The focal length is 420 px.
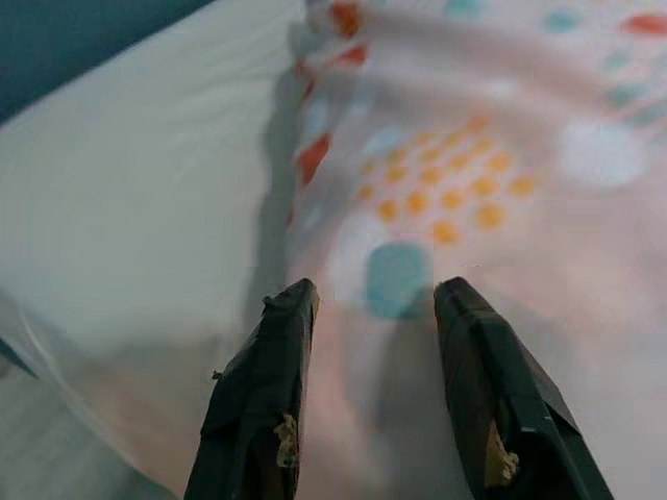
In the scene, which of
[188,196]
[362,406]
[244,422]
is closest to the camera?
[244,422]

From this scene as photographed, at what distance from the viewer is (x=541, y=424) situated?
0.068 m

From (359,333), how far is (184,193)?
226 millimetres

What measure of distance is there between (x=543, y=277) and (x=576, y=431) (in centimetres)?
4.8

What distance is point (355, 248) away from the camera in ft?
0.421

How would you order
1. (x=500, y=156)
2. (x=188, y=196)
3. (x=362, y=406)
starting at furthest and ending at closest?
(x=188, y=196)
(x=500, y=156)
(x=362, y=406)

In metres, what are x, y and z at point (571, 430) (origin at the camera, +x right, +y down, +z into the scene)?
(0.040, 0.031, 0.070)

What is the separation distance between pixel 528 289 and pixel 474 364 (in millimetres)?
46

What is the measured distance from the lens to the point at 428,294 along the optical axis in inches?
4.50

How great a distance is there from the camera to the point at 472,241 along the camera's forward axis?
11.9 cm

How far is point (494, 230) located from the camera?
0.119 m

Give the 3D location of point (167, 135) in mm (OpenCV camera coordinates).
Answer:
(-134, -88, 338)

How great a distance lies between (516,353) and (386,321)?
0.136 ft

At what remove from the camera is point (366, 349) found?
0.111 metres

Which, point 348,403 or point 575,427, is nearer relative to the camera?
point 575,427

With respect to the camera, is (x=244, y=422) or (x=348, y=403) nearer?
(x=244, y=422)

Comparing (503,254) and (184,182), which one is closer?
(503,254)

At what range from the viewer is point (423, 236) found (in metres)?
0.123

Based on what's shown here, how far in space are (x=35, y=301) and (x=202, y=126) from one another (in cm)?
17.7

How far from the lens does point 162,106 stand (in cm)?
36.1

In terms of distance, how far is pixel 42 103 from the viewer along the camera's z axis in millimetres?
348

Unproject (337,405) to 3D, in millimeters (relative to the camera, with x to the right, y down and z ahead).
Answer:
(1, 40, 106)

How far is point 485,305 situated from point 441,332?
0.45 inches
